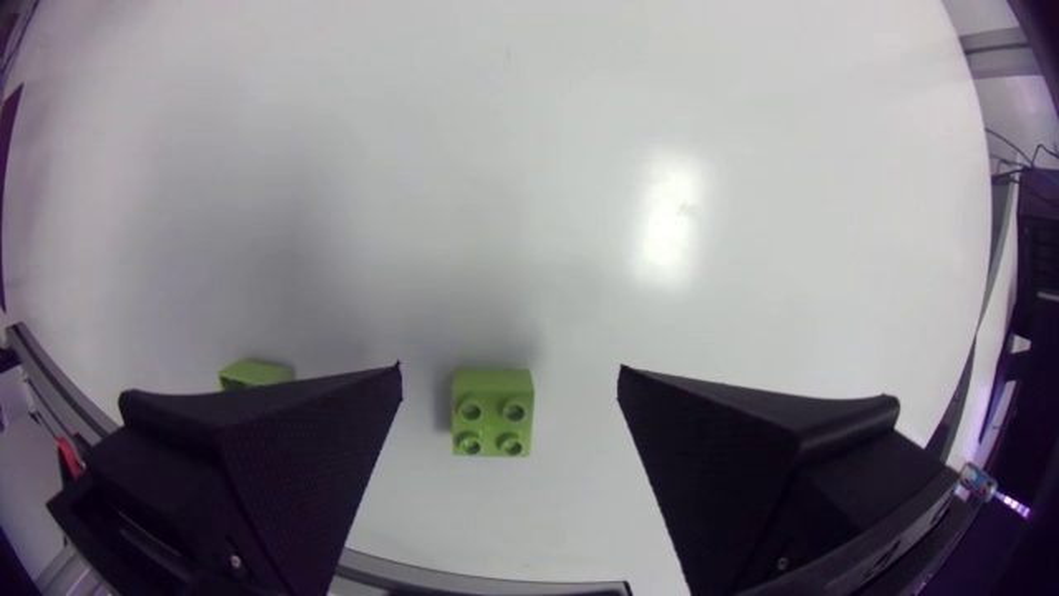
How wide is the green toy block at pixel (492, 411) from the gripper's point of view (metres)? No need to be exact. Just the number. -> 0.03
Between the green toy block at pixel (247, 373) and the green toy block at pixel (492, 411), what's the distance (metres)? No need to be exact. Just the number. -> 0.11
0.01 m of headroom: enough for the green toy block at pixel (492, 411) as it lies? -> no
